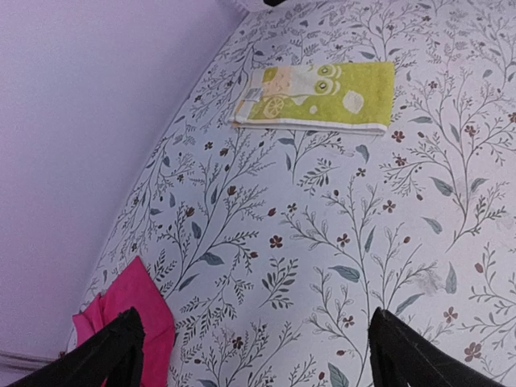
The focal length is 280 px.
To tow the pink towel seen at (133, 289) toward the nearer side edge of the picture, do you pull it right? no
Which side edge of the image, left or right, would the yellow-green terry towel seen at (343, 97) reach if pushed sideways along the longest route out? left
